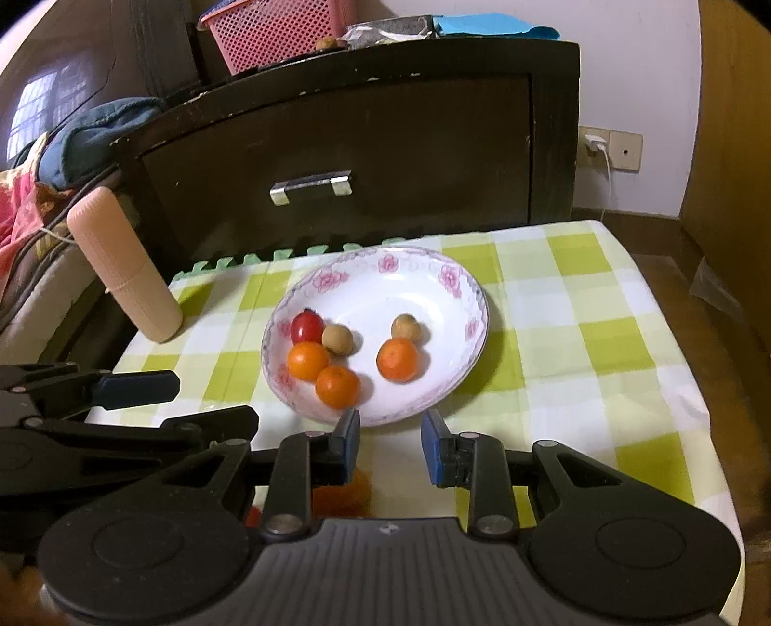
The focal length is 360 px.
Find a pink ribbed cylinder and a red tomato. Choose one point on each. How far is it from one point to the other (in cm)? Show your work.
Pink ribbed cylinder: at (120, 264), depth ~ 28.0 cm
Red tomato: at (305, 326), depth ~ 29.4 cm
Gap across the image ~ 20.8 cm
Depth gap = 29.4 - 28.0 = 1.4 cm
Total distance = sqrt(gap across the image**2 + depth gap**2) = sqrt(20.8**2 + 1.4**2) = 20.8 cm
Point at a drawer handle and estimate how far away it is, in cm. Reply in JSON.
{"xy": [311, 185], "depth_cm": 34.5}
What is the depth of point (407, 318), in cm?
28.0
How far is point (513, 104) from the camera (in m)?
0.268
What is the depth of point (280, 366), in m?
0.285
